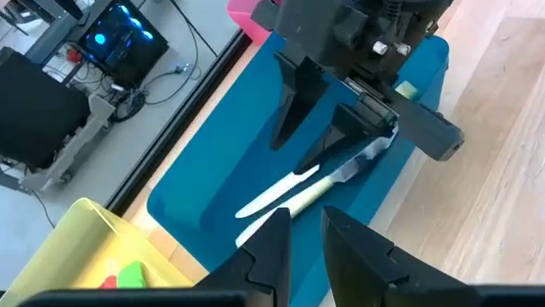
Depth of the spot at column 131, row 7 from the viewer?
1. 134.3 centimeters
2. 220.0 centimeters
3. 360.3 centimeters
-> 2
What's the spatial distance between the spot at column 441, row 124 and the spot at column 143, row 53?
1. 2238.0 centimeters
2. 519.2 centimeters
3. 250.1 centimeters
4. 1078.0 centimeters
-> 3
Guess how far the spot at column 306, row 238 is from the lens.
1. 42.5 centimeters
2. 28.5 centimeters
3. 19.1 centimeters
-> 2
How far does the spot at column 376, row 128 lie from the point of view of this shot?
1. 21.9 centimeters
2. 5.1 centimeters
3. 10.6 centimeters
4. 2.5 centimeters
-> 1
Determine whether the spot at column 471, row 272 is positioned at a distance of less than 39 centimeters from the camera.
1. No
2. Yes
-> 2
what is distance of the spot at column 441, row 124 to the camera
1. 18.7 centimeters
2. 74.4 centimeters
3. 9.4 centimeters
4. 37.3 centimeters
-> 1
